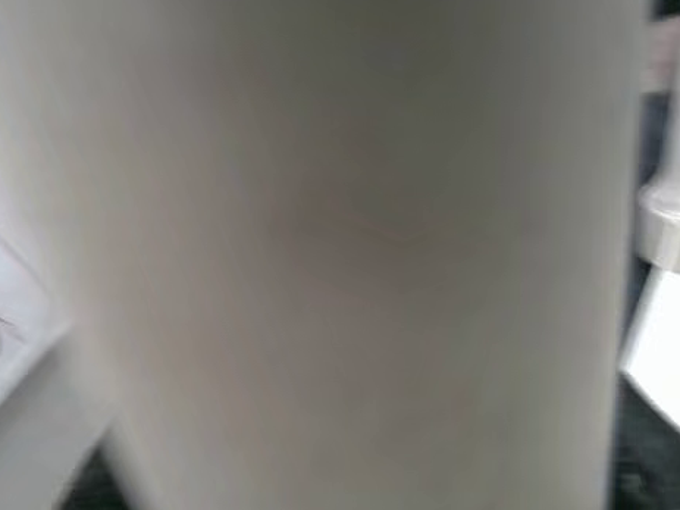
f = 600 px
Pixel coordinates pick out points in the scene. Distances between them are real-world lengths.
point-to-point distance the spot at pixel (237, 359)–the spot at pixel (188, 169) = 0.7 inches
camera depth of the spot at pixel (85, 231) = 2.0 inches
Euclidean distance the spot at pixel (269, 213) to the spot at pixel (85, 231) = 0.7 inches
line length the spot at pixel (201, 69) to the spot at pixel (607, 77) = 1.2 inches
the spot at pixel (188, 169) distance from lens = 1.9 inches
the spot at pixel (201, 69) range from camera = 1.8 inches
